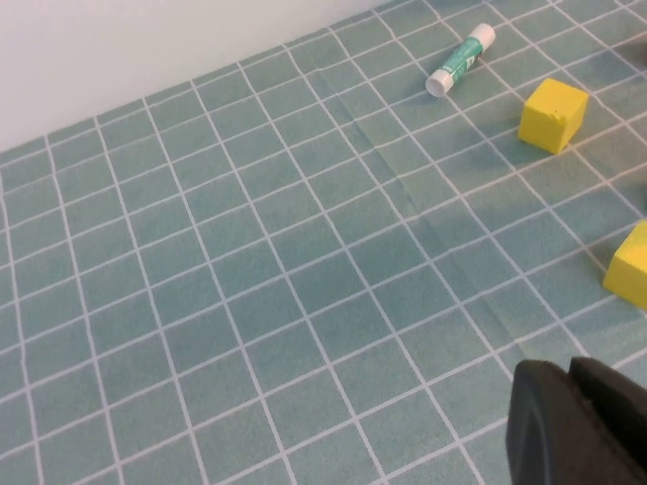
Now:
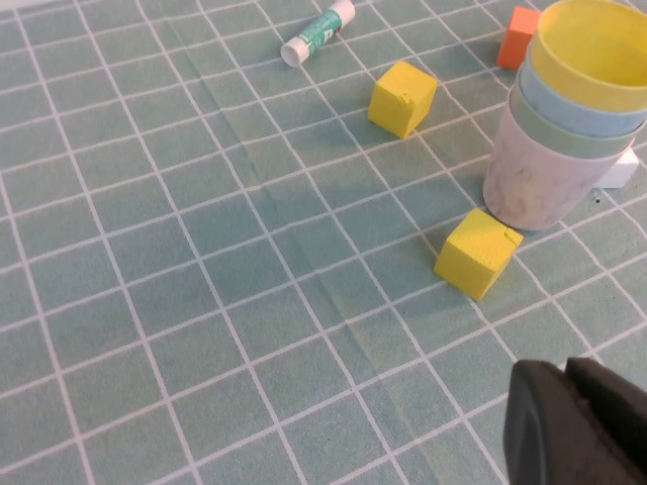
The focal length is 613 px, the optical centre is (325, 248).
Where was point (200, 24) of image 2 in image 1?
[349, 70]
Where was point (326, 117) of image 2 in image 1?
[475, 142]
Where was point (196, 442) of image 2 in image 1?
[385, 457]
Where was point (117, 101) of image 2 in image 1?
[284, 151]
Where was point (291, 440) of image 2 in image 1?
[473, 455]
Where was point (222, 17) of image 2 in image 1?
[368, 60]
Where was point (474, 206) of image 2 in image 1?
[640, 216]
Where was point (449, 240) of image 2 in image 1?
[617, 255]
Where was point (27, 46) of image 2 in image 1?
[205, 112]
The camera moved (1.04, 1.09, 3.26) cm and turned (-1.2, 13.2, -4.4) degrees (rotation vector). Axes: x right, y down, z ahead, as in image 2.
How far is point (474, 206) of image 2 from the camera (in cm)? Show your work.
Match in image 1: (640, 216)
Lens distortion: small
Corrected for the turn = (640, 216) rotated by (1.2, -13.2, 4.4) degrees = (480, 223)
Shift in y = 223 - 206 = 17 px
Pixels from centre = 223 - 248 = -25 px
Depth = (focal length * move down - pixels from centre * move ahead) / shift = (613 * 1.09 - (-25) * 3.26) / 17 = (668.17 - (-81.5)) / 17 = 749.67 / 17 = 44.1 cm
